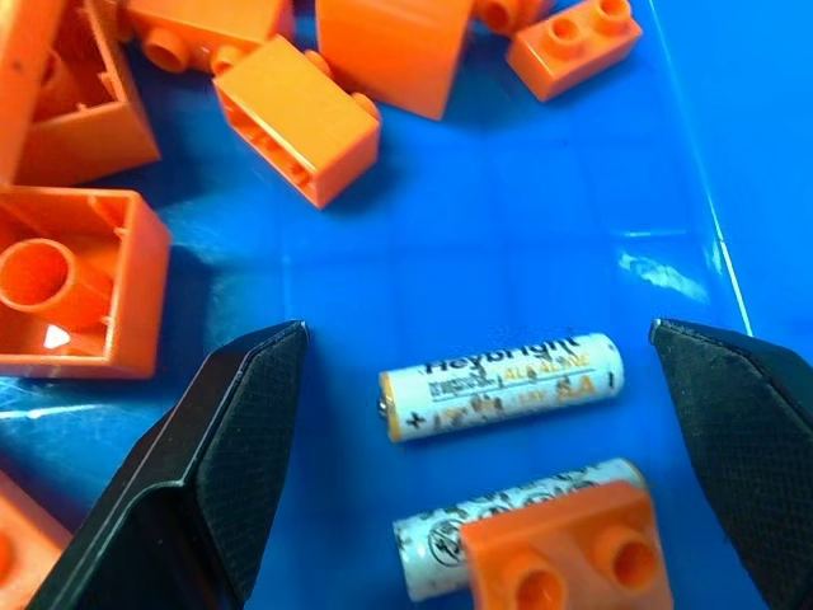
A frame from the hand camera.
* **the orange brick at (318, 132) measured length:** 33 mm.
